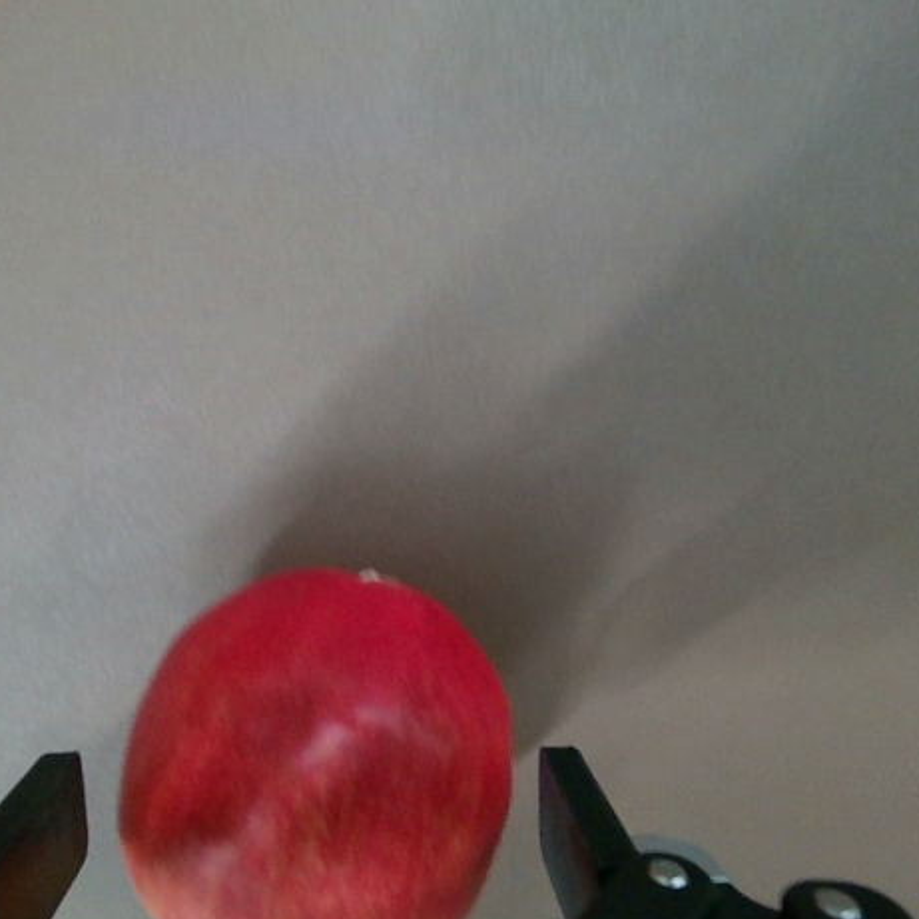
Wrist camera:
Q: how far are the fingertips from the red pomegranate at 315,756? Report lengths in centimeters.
Roughly 4.1 cm
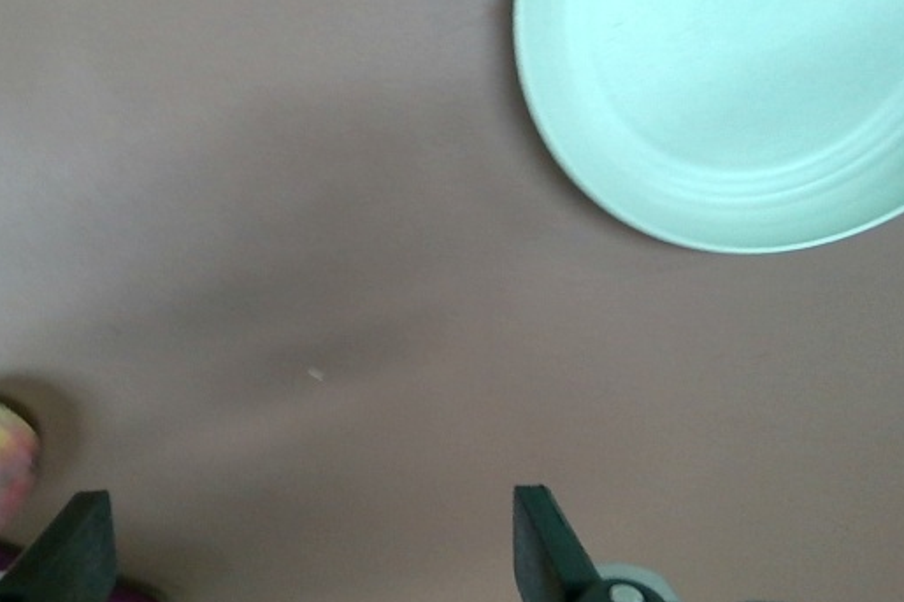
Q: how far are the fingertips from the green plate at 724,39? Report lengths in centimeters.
Roughly 28.6 cm
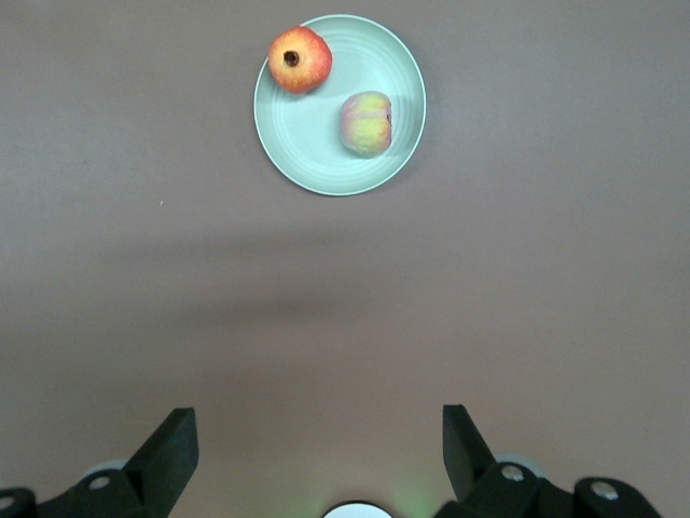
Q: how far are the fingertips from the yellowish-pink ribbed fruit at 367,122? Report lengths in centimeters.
Roughly 40.7 cm
